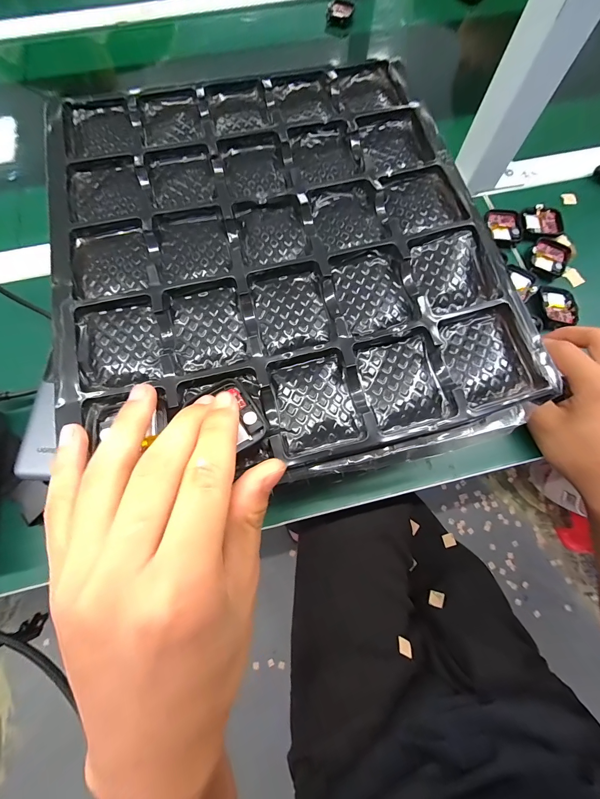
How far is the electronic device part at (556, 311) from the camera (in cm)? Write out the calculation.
Edge pixels: (554, 287), (554, 330)
Physical size ≈ 4.4 cm
Size in the image = 330 − 287 = 43 px
Focal length ≈ 320 px
Distance = focal length × physical size / size in the image = 320 × 4.4 / 43 = 32.7 cm
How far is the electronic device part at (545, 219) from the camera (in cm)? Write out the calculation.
Edge pixels: (522, 221), (563, 221)
Physical size ≈ 4.5 cm
Size in the image = 563 − 522 = 41 px
Distance = focal length × physical size / size in the image = 320 × 4.5 / 41 = 35.1 cm
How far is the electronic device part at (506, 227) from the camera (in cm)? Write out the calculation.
Edge pixels: (487, 227), (522, 227)
Physical size ≈ 3.8 cm
Size in the image = 522 − 487 = 35 px
Distance = focal length × physical size / size in the image = 320 × 3.8 / 35 = 34.7 cm
